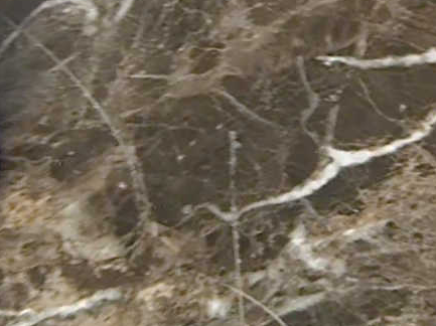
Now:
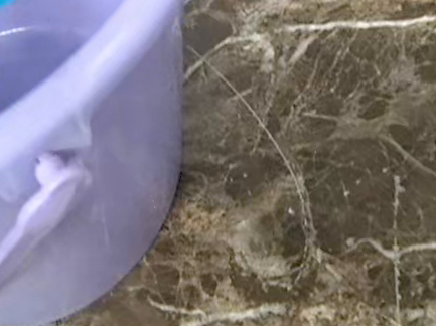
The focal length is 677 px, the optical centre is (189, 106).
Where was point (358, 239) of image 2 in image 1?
[195, 206]
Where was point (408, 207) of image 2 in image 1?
[245, 164]
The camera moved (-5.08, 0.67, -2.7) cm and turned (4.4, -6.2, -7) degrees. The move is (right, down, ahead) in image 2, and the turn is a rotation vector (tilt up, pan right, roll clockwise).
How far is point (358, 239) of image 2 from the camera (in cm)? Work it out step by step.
Same point in image 1: (195, 206)
Lens distortion: small, but non-square pixels can throw off triangulation
Depth by eye: about 31.2 cm
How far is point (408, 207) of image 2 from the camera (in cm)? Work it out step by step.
Same point in image 1: (245, 164)
Lens distortion: small, but non-square pixels can throw off triangulation
Depth by eye: about 31.8 cm
